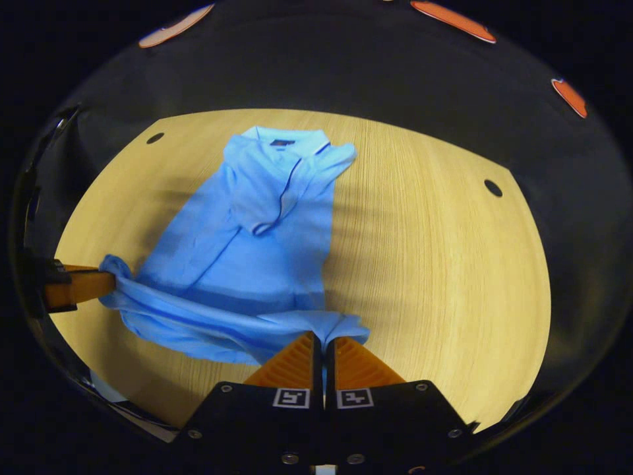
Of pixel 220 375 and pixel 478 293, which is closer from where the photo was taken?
pixel 220 375

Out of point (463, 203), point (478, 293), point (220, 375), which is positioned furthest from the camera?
point (463, 203)

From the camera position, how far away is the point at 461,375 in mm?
157

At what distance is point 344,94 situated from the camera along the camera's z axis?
14.41 inches

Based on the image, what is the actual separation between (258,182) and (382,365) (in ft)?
0.89

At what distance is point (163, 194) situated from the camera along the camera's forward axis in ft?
0.91

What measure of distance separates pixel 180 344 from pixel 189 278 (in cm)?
8.5

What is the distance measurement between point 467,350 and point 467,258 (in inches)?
5.78

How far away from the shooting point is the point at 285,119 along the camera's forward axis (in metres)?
0.40

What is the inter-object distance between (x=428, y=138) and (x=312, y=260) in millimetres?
452

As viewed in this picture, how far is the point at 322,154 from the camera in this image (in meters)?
0.31

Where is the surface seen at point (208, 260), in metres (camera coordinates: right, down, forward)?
(-0.123, 0.029, 0.215)

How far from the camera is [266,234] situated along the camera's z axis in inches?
9.46

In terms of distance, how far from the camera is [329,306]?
208 mm

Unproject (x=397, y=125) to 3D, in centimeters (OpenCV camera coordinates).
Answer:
(19.6, -31.1, 42.0)

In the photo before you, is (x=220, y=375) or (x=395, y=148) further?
(x=395, y=148)

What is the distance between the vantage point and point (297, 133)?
0.36 metres

